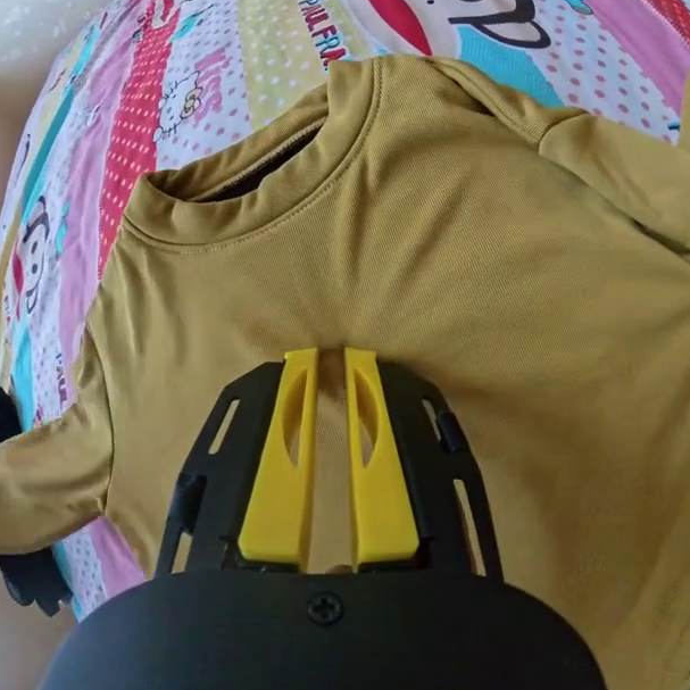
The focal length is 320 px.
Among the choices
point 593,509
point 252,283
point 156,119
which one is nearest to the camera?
point 593,509

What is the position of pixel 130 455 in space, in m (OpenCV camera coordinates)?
(-0.189, 0.095, 0.229)

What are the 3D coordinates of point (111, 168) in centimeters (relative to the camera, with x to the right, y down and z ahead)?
(-27.7, -21.9, 28.8)

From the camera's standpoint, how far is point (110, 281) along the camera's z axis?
23.2 centimetres

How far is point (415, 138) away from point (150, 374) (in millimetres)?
245

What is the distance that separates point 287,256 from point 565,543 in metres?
0.22

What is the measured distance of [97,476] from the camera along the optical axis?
23.6cm

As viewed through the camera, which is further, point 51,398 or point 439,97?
point 51,398

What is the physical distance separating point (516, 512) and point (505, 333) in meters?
0.09

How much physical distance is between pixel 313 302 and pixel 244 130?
16.7 cm

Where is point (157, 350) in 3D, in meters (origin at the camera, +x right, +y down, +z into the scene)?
(-0.141, 0.003, 0.214)

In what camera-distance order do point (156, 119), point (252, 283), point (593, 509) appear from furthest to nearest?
point (156, 119)
point (252, 283)
point (593, 509)

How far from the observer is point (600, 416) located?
0.413ft

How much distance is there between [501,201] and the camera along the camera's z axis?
0.15m

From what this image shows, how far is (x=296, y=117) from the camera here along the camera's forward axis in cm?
19.2

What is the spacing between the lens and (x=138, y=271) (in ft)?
0.71

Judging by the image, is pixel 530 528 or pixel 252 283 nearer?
pixel 530 528

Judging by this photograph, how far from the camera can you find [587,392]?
0.13m

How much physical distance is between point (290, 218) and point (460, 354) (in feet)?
0.41

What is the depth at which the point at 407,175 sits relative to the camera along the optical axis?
16.2 centimetres

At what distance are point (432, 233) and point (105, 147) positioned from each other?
44.5 cm

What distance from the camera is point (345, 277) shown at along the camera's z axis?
173mm

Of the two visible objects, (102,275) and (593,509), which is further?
(102,275)
